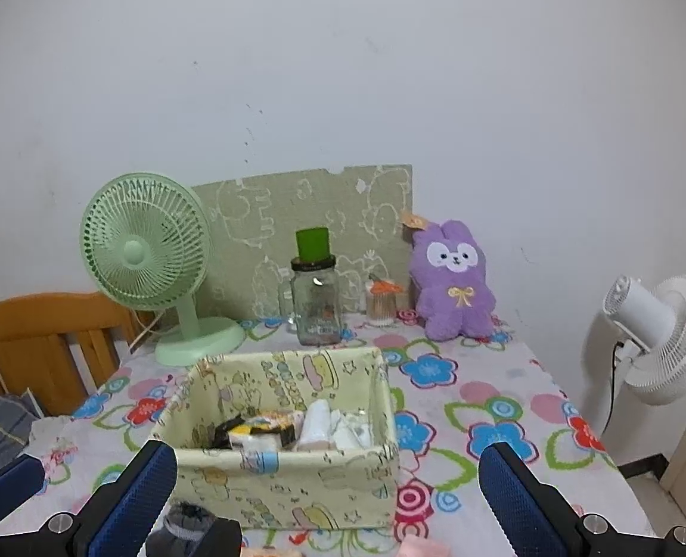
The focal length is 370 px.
The camera sees the spot at pixel column 217, row 458 at a depth of 22 cm.
The camera sees the spot at pixel column 60, row 152 at a depth of 62 cm.
The camera sees the spot at pixel column 165, row 202 at a depth of 46 cm.
The camera sees the spot at pixel column 599, row 456 at a depth of 29 cm.
The camera sees the spot at pixel column 616, row 182 at a depth of 64 cm.
The camera sees the spot at pixel column 271, row 72 at a depth of 60 cm.
In this image, the depth of the spot at pixel column 56, row 530 is roughly 5 cm.
